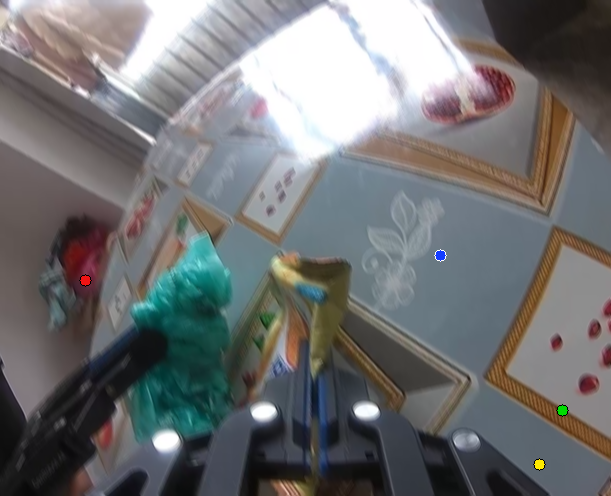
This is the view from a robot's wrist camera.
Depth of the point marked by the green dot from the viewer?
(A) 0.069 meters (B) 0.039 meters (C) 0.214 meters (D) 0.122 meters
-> A
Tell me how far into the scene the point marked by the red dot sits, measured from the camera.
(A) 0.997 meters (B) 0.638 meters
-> A
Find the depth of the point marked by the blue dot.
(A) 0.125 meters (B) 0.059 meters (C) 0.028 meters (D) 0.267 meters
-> A
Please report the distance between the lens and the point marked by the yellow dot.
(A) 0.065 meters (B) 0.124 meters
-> A
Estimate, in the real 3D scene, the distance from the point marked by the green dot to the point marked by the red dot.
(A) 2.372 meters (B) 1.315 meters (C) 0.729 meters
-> B
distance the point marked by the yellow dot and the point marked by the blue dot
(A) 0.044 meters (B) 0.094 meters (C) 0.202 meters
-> B
